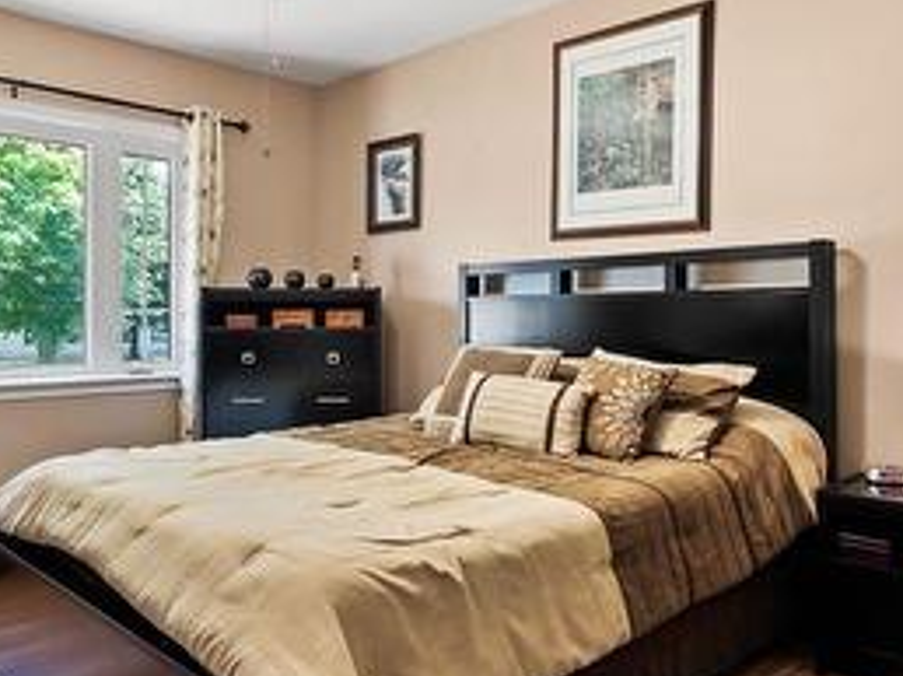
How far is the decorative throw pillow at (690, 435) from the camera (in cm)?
284.2
